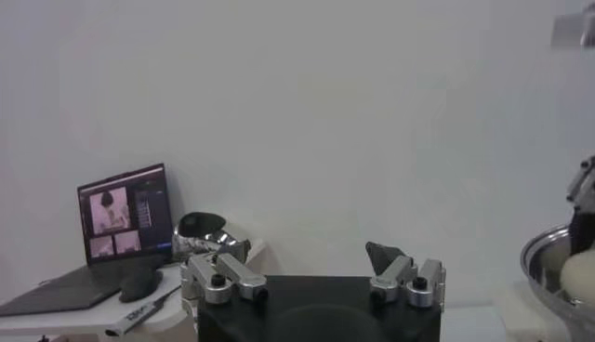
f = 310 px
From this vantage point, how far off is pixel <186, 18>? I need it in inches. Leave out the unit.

31.8

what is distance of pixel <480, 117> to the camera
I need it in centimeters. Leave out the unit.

59.7

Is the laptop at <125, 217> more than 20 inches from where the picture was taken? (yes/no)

Yes.

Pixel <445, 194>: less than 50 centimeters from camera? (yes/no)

No.

